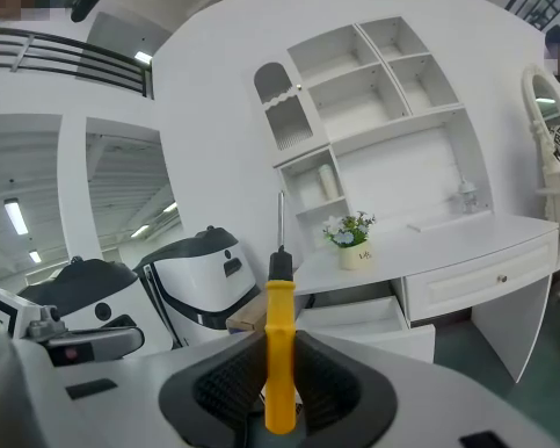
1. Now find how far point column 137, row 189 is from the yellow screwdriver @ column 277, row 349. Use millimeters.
4087 millimeters
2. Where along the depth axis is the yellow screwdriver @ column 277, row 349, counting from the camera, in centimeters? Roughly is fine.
9 centimeters
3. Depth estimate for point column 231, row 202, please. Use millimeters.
1301 millimeters
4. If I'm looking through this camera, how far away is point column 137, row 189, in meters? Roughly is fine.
2.95 meters
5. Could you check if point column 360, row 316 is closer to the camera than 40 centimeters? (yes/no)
No
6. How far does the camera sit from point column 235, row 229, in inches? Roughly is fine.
52 inches
